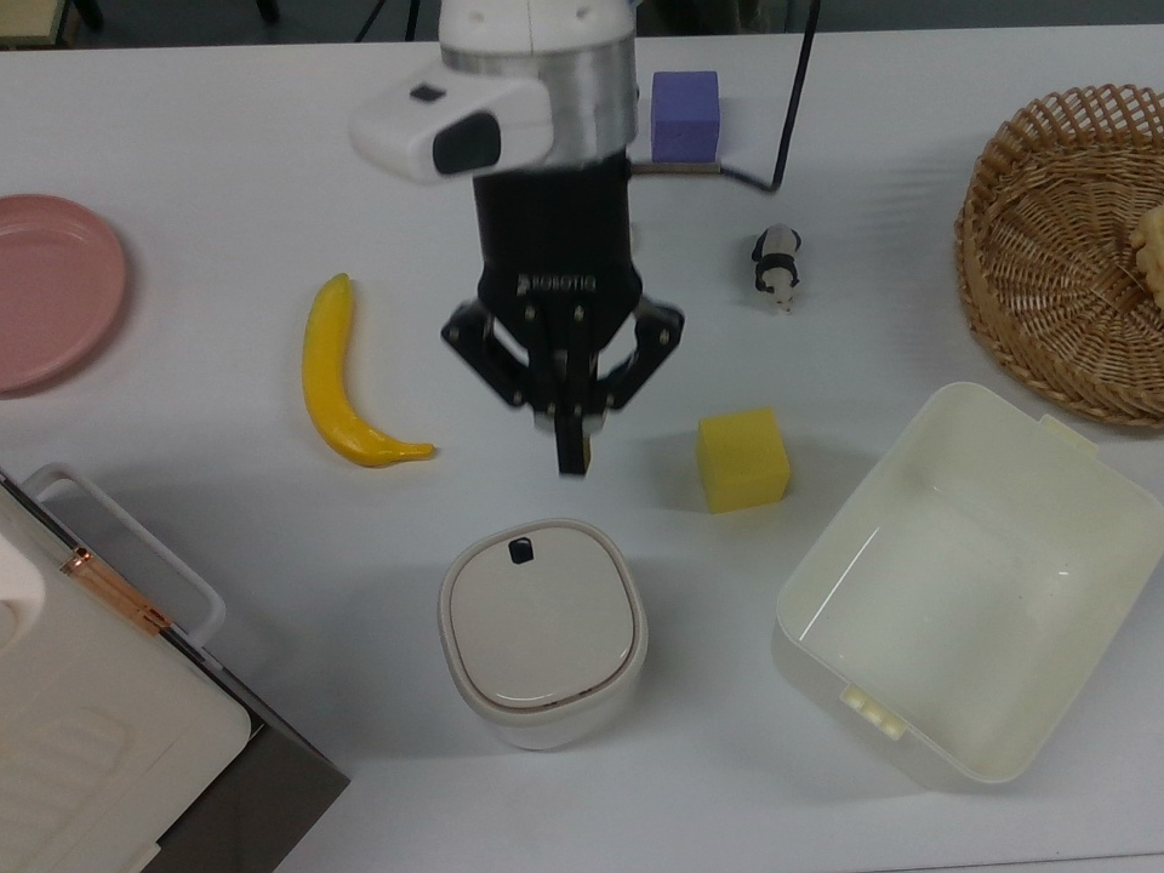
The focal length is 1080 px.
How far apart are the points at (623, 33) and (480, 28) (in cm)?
6.7
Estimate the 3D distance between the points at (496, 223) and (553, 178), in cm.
3.4
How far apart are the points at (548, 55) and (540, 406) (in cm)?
19.0
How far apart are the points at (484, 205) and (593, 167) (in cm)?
5.7
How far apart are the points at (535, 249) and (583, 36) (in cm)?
9.7
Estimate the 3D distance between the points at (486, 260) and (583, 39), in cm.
11.8
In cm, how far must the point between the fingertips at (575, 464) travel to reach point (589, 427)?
3.2
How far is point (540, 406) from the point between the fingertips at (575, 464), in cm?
4.7
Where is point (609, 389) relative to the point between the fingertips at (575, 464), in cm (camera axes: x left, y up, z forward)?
-2.1, 4.0, -4.2
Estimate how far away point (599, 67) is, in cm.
46.3
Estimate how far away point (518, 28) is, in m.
0.446
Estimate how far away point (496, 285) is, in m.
0.543
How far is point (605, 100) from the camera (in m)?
0.472
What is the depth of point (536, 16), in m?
0.445
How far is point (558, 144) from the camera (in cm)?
47.0
